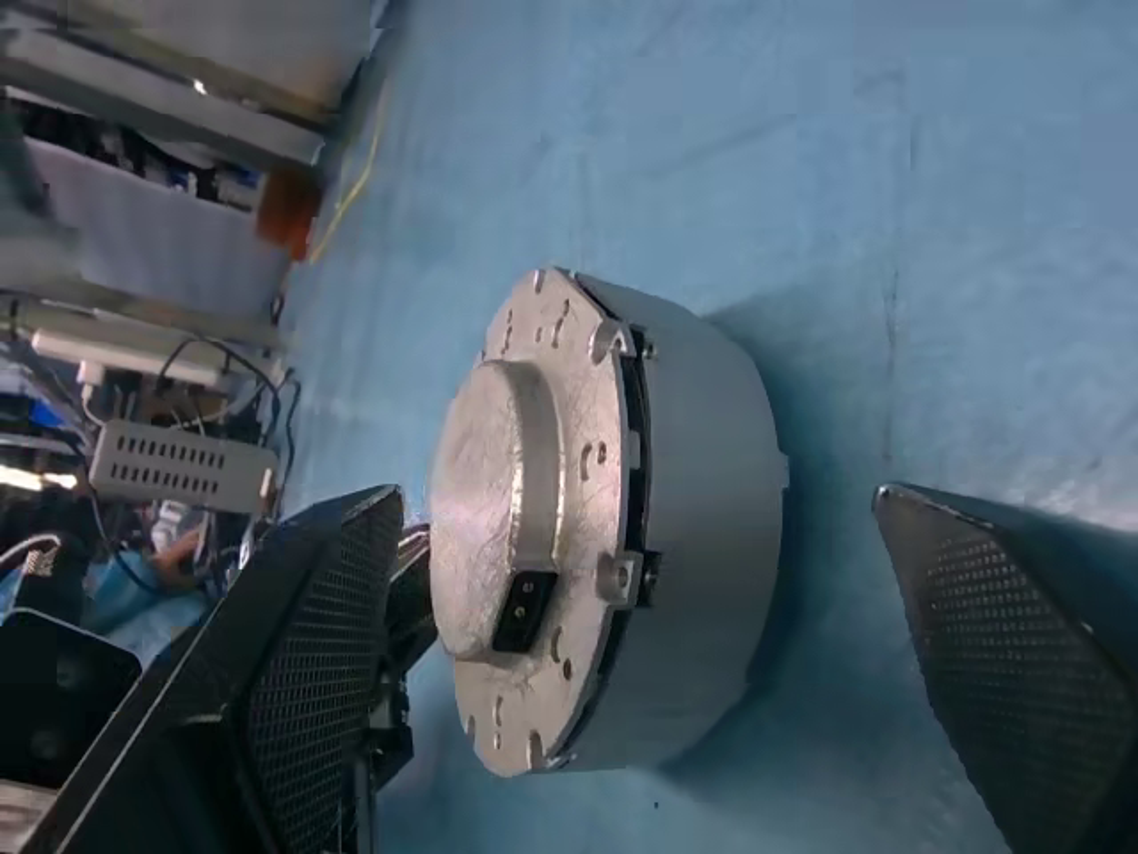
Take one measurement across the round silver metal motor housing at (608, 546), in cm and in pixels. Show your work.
True span ≈ 7.6 cm
Endpoints: (608, 285), (608, 767)
Apparent span = 767 - 285 = 482 px
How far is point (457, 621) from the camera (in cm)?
11.8
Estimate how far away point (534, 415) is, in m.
0.11
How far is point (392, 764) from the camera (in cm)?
19.5
